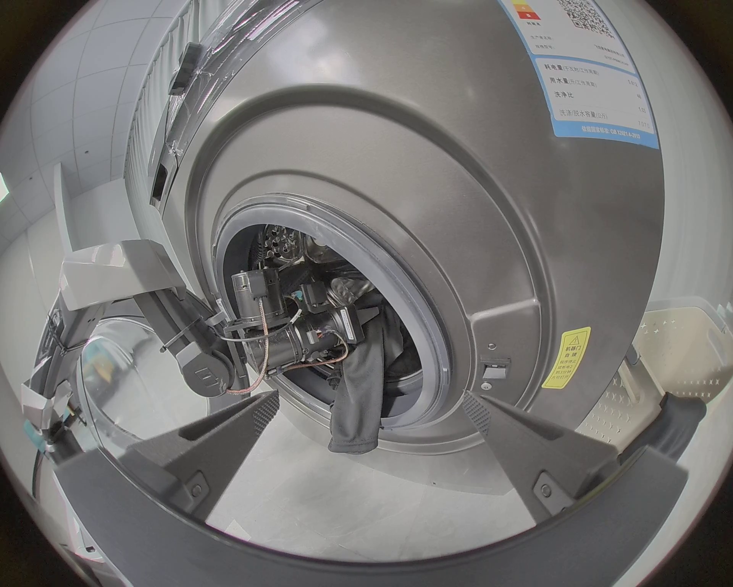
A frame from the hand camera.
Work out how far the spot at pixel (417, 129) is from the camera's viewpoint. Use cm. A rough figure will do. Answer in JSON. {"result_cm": 7}
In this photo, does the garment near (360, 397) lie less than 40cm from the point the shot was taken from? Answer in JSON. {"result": true}
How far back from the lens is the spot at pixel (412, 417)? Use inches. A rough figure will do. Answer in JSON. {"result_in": 8}
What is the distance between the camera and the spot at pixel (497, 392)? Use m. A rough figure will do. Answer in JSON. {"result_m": 0.13}
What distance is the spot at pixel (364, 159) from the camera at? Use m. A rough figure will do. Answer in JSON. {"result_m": 0.09}
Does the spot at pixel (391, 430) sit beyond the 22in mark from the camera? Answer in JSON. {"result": false}
